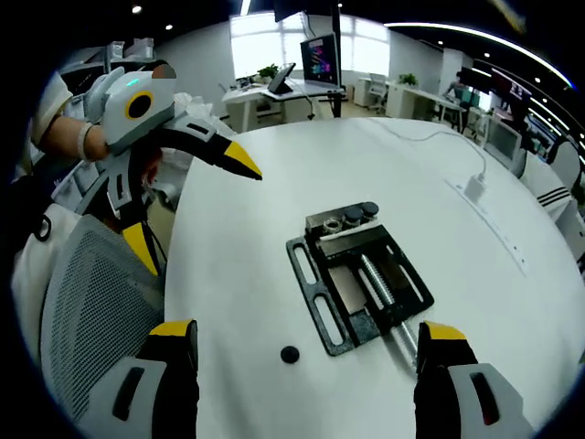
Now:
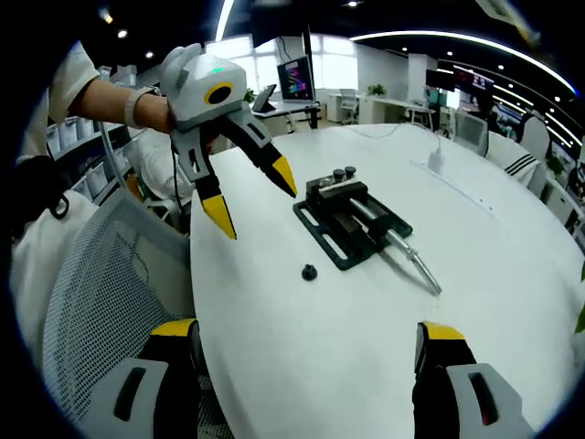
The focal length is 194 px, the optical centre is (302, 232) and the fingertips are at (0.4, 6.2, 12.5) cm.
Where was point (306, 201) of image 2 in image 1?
[304, 239]
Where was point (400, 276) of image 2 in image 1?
[400, 369]
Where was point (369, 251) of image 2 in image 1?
[371, 335]
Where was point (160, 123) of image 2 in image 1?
[101, 151]
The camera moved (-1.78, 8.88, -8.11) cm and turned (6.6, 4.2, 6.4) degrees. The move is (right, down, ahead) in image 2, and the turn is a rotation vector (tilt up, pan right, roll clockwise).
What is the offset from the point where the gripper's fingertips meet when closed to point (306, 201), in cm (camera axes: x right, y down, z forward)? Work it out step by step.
In image 1: (304, 239)
Lens distortion: small
With the camera's turn undone = (304, 239) rotated by (-6.6, -4.2, -6.4) degrees = (292, 262)
Disparity in y = 262 − 201 = 61 px
Pixels from centre = 262 − 232 = 30 px
Depth = (focal length × move down − pixels from centre × move ahead) / disparity = (194 × 8.88 − 30 × (-8.11)) / 61 = (1722.72 − (-243.3)) / 61 = 1966.02 / 61 = 32.2 cm
Right of the camera = (x − centre x) × depth / focal length = (306 − 302) × 32.2 / 194 = 0.7 cm
Down from the camera = (y − centre y) × depth / focal length = (201 − 232) × 32.2 / 194 = -5.1 cm
Offset = (right, down, depth) − fingertips = (0.7, -5.1, 32.2) − (0.4, 6.2, 12.5) = (0.3, -11.3, 19.7) cm
If I closed now, would that point be between the fingertips? no
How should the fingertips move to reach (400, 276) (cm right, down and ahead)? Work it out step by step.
In image 1: (400, 369)
Lens distortion: too large to triangulate
Depth by eye ≈ 21.4 cm
Right of the camera ≈ 12.2 cm
Down from the camera ≈ 5.5 cm
Offset = (right, down, depth) − fingertips = (12.2, 5.5, 21.4) − (0.4, 6.2, 12.5) = (11.8, -0.7, 8.9) cm
If I closed now, would that point be between the fingertips? no
